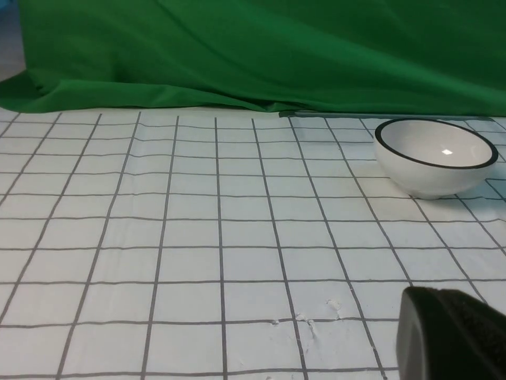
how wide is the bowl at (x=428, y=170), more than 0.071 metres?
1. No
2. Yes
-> 2
